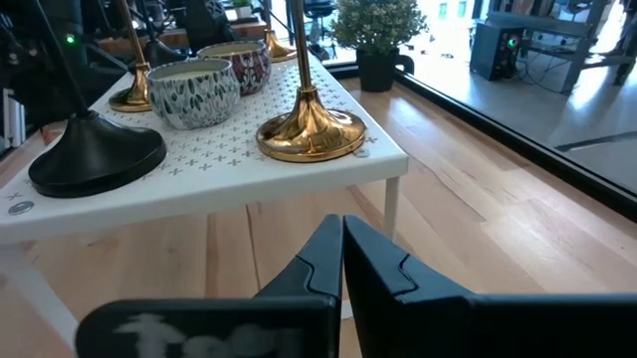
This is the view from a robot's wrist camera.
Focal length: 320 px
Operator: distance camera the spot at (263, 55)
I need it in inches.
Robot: 10.3in
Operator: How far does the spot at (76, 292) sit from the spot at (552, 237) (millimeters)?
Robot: 439mm
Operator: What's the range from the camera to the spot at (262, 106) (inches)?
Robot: 9.5in
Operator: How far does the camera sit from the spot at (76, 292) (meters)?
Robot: 0.280m
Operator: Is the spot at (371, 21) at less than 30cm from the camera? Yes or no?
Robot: no
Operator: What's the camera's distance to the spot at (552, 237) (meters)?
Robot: 0.307m
